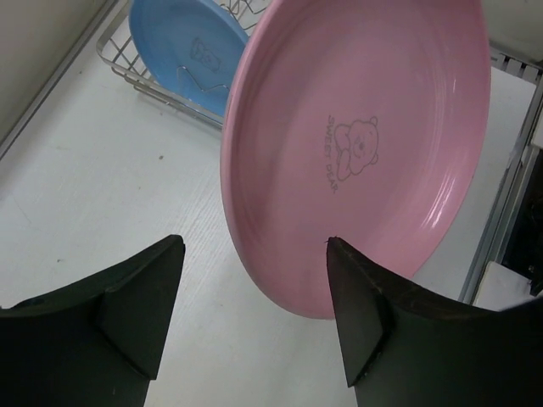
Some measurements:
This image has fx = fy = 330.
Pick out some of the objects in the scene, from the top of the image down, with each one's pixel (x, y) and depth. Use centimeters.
- metal wire dish rack: [115, 47], 50.5 cm
- blue plastic plate: [193, 49], 40.9 cm

